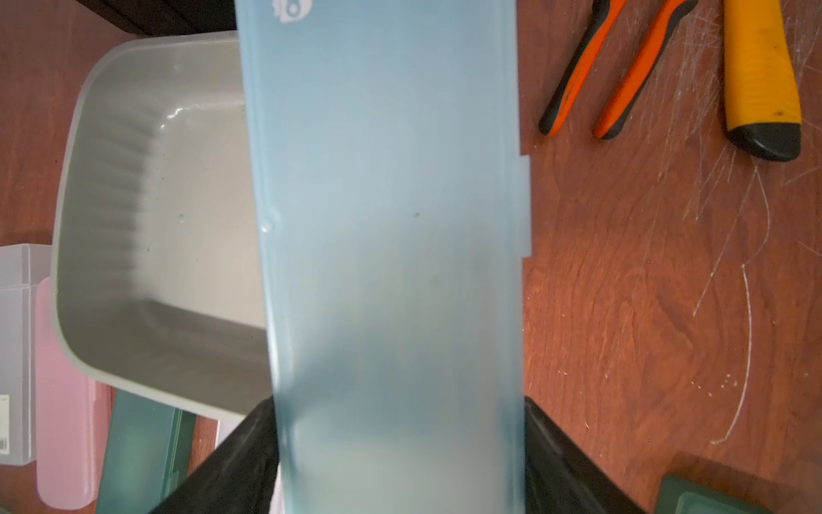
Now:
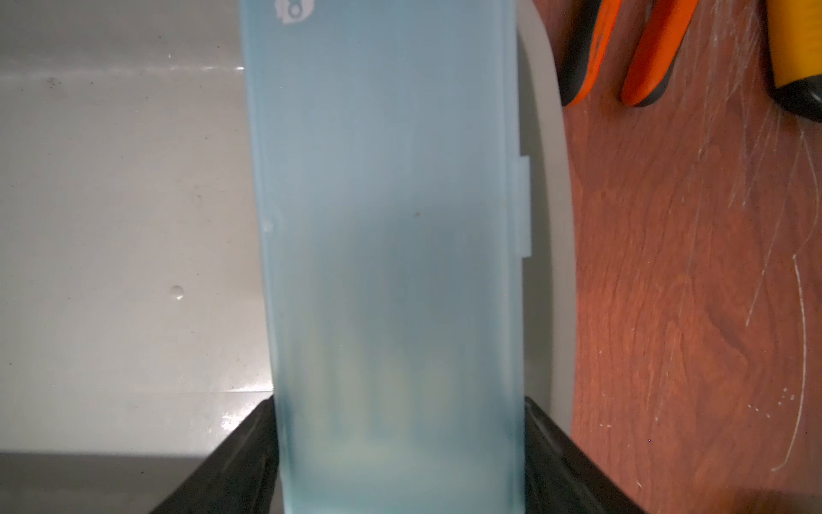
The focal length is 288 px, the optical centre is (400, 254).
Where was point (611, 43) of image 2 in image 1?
[591, 94]
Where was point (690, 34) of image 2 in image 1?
[656, 89]
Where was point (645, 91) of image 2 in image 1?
[609, 125]
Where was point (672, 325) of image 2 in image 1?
[626, 305]
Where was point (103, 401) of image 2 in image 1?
[243, 287]
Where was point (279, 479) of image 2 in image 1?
moved
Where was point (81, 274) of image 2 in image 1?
[244, 212]
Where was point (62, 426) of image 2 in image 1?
[220, 298]
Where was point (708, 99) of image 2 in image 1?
[669, 137]
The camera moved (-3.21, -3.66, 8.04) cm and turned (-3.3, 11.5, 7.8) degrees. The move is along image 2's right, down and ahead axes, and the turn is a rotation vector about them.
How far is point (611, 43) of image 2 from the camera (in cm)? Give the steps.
Same point in image 1: (591, 94)
Lens distortion: small, but non-square pixels can throw off triangulation
Depth by eye: about 15.8 cm
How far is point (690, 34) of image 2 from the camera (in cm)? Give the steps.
Same point in image 1: (656, 89)
Lens distortion: small, but non-square pixels can throw off triangulation
Depth by eye: about 15.8 cm
